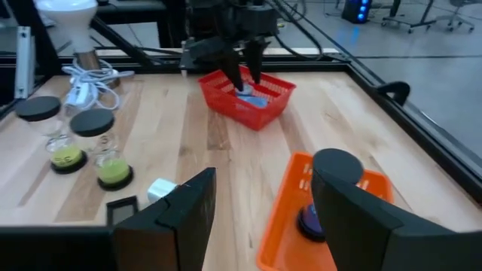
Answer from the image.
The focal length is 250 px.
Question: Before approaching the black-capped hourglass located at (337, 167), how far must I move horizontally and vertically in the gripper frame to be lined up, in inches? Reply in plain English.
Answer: To line the gripper up with the black-capped hourglass located at (337, 167) in its own frame, it should move 3.0 in to the right and 1.9 in down.

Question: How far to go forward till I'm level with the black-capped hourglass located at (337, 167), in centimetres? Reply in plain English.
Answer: The along-axis distance from the fingertips to the black-capped hourglass located at (337, 167) works out to 10.4 cm.

